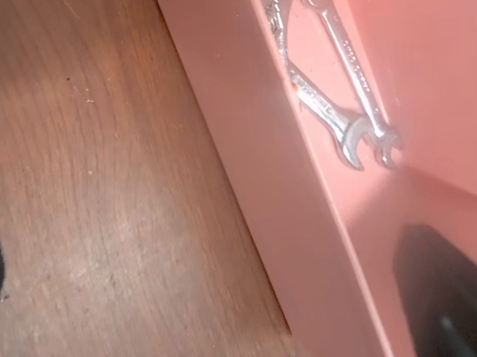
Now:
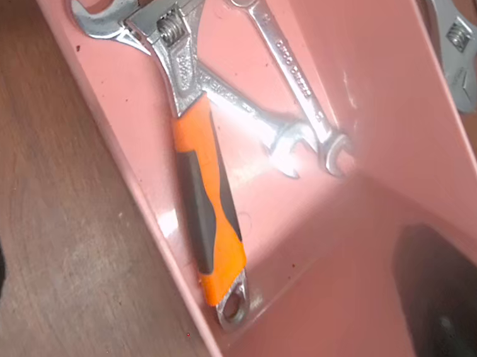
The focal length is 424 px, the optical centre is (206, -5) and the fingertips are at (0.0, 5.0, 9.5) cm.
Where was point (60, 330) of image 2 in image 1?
[168, 317]
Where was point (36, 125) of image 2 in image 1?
[149, 112]
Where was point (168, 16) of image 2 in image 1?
[269, 10]
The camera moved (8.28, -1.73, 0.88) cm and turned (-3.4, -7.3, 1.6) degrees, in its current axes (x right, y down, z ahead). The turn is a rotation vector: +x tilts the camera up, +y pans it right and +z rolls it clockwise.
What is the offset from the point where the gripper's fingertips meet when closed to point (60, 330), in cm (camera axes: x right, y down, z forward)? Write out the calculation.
In image 1: (168, 317)
Lens distortion: small
Without the rotation = (168, 317) rotated by (3.4, 7.3, -1.6) degrees = (231, 279)
Shift in x = 231 - 60 = 171 px
Pixels from centre = 231 - 206 = 25 px
Depth = (focal length * move right - pixels from centre * move ahead) / shift = (424 * 8.28 - 25 * 0.88) / 171 = (3510.72 - 22) / 171 = 3488.72 / 171 = 20.4 cm
Right of the camera ≈ -7.0 cm
Down from the camera ≈ 15.2 cm
Offset = (right, down, depth) - fingertips = (-7.0, 15.2, 20.4) - (0.0, 5.0, 9.5) = (-7.0, 10.2, 10.9) cm
Is that point where the fingertips would close? no
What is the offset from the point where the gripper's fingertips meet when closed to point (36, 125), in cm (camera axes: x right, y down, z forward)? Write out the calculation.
In image 1: (149, 112)
Lens distortion: small
Without the rotation = (149, 112) rotated by (3.4, 7.3, -1.6) degrees = (207, 85)
Shift in x = 207 - 36 = 171 px
Pixels from centre = 207 - 206 = 1 px
Depth = (focal length * move right - pixels from centre * move ahead) / shift = (424 * 8.28 - 1 * 0.88) / 171 = (3510.72 - 0.88) / 171 = 3509.84 / 171 = 20.5 cm
Right of the camera ≈ -8.2 cm
Down from the camera ≈ 5.9 cm
Offset = (right, down, depth) - fingertips = (-8.2, 5.9, 20.5) - (0.0, 5.0, 9.5) = (-8.2, 0.9, 11.0) cm
Is that point where the fingertips would close? no
